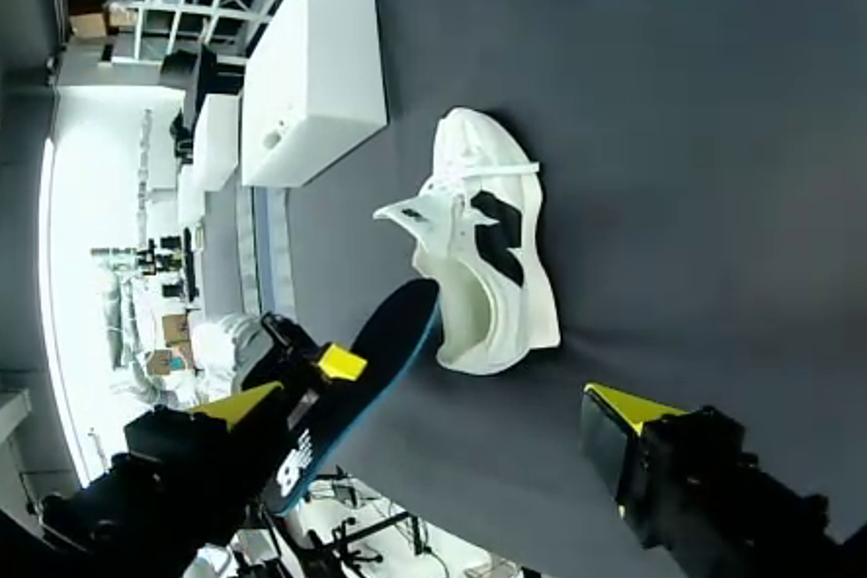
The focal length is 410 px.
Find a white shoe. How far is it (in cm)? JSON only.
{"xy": [473, 215], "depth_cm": 39.1}
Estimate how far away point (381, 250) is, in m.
0.659
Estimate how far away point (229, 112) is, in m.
1.472
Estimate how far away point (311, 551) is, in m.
1.485
